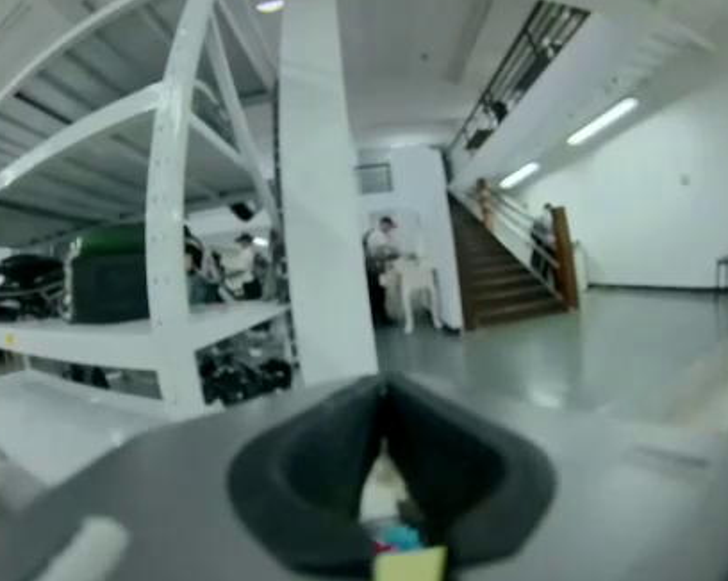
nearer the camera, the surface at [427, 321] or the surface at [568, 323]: The surface at [568, 323].
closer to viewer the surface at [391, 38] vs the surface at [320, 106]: The surface at [320, 106].
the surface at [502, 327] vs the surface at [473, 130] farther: The surface at [473, 130].
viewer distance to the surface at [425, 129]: 19.4 feet.
